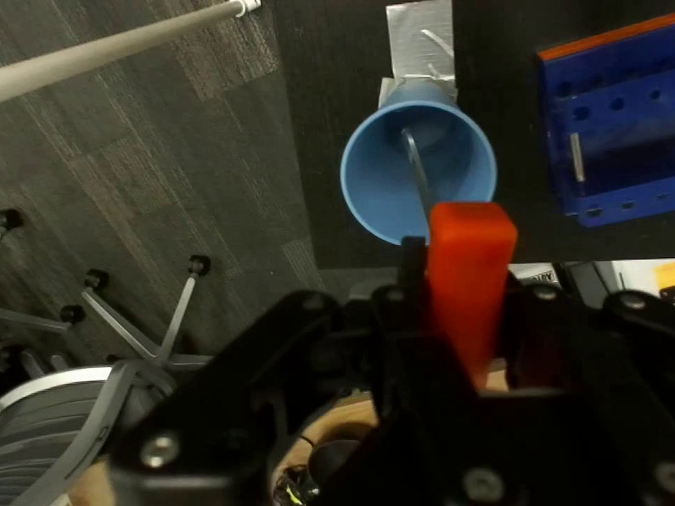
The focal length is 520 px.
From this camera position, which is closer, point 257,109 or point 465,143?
point 465,143

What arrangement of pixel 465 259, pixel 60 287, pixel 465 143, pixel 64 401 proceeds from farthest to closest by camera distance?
pixel 60 287 > pixel 64 401 > pixel 465 143 > pixel 465 259

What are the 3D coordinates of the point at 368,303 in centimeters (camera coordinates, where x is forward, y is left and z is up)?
(13.0, -0.8, -1.3)

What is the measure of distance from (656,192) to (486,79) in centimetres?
14.1

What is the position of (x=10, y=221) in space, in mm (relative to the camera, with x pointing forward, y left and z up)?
(1638, 1004, 97)

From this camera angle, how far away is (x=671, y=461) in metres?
0.067

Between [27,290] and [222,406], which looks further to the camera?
[27,290]

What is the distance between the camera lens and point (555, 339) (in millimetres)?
99

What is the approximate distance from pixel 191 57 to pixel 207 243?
0.529 meters

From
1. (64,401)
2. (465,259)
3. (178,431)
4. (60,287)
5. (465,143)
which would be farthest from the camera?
(60,287)

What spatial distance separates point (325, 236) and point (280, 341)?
1.164 ft

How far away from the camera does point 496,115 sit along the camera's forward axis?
1.266 feet

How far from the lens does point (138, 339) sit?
1692 mm

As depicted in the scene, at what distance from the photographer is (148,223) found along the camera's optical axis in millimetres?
1572

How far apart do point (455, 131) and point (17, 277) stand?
1.829 m

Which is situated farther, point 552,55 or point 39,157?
point 39,157

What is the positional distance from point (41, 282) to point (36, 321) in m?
0.141

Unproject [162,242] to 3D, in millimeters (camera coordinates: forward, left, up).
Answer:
(1595, 532, 33)

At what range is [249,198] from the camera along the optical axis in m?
1.476

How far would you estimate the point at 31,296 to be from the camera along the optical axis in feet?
5.894

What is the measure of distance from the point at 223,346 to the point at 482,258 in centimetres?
170.3

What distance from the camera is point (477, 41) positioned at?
14.40 inches

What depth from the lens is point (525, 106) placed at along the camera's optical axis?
14.93 inches
